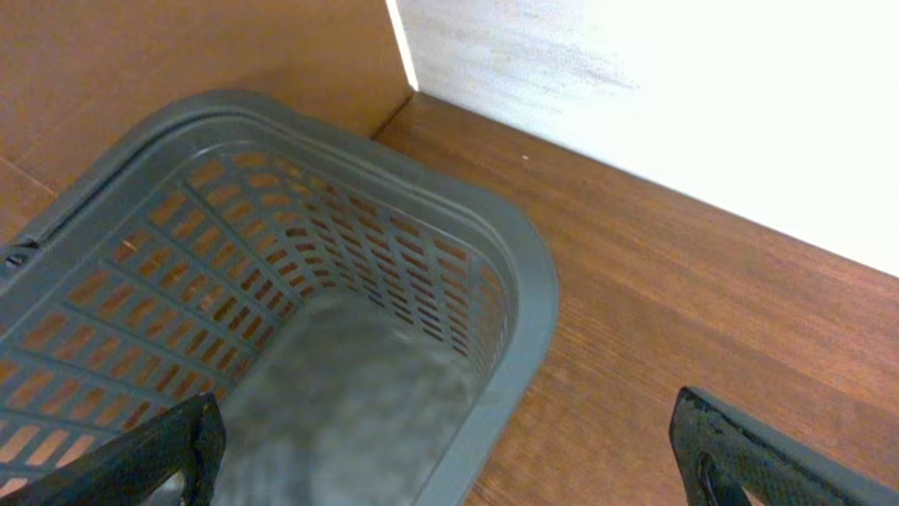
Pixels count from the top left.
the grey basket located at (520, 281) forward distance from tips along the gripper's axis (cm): 11.5
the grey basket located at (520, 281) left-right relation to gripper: right
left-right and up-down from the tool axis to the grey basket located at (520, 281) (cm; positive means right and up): 3.2, -3.3
